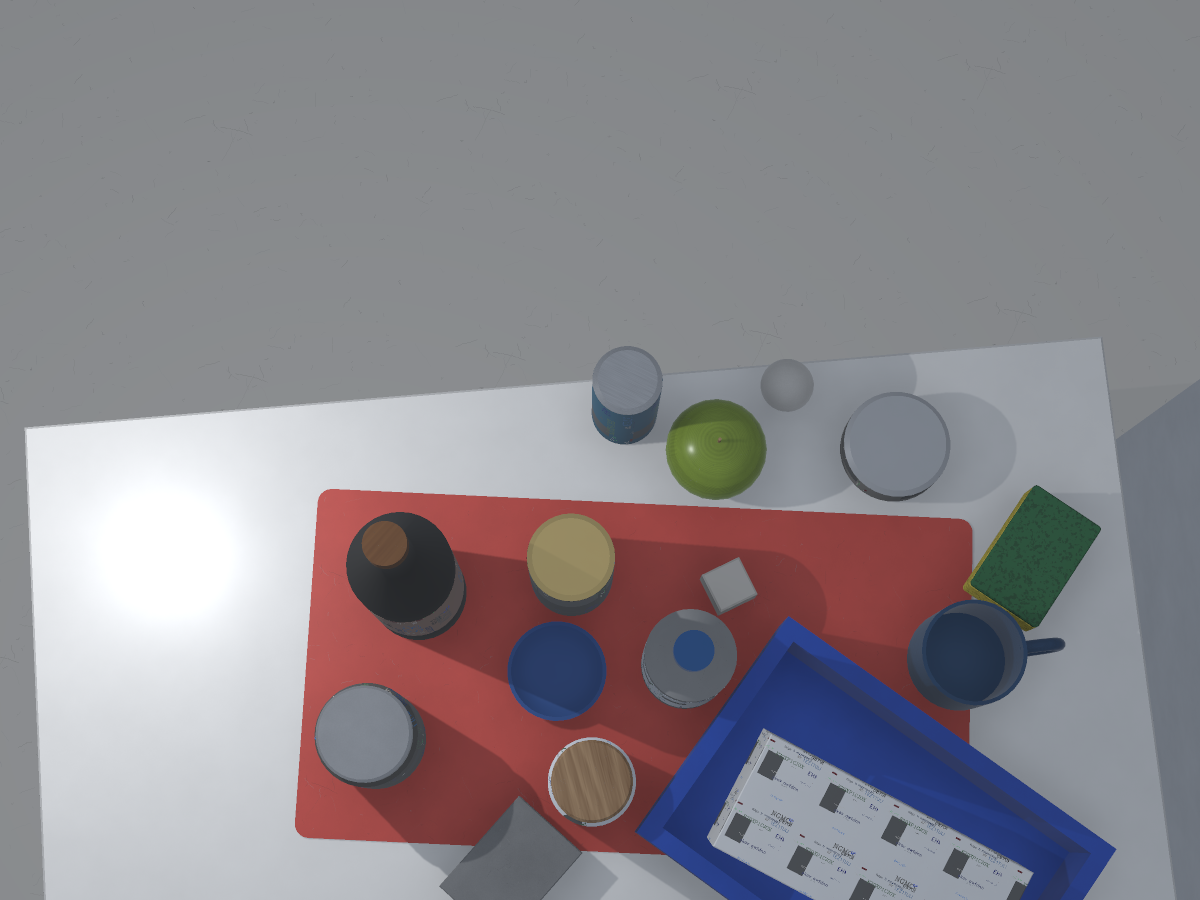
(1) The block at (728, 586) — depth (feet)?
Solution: ~5.4 feet.
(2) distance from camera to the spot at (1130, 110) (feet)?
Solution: ~9.0 feet.
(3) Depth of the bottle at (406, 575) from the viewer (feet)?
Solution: ~4.8 feet.
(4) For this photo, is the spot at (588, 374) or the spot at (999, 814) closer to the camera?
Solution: The spot at (999, 814).
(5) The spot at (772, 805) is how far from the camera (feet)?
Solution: ~5.1 feet.
